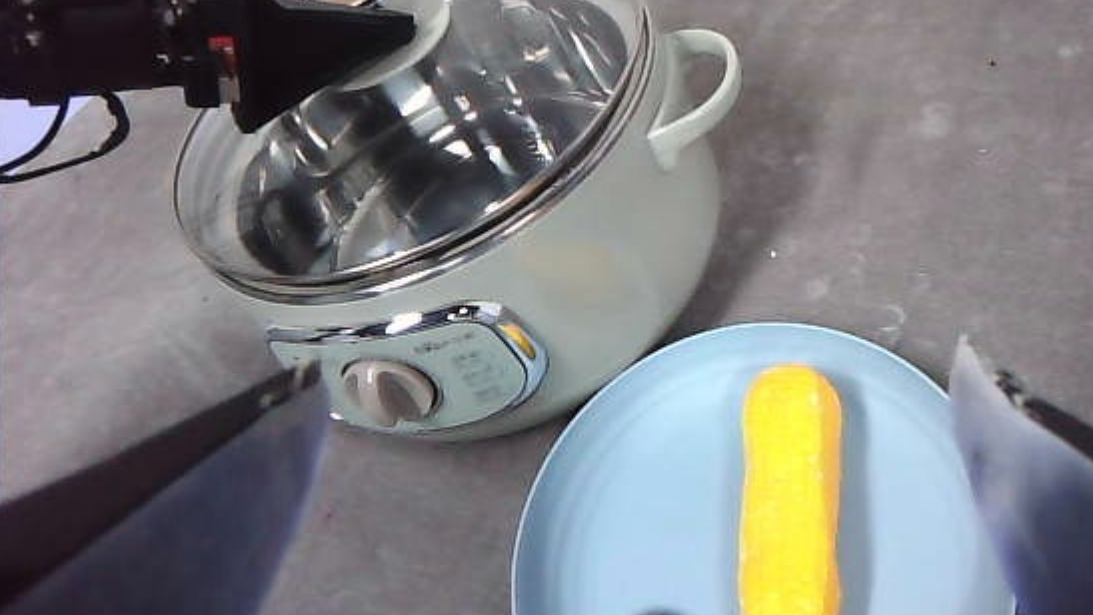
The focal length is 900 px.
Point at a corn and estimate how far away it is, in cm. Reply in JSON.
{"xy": [786, 524], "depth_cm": 34.2}
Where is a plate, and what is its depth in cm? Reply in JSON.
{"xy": [612, 532], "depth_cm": 39.7}
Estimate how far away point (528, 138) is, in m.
0.528
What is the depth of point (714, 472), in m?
0.402
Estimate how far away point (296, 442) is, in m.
0.116
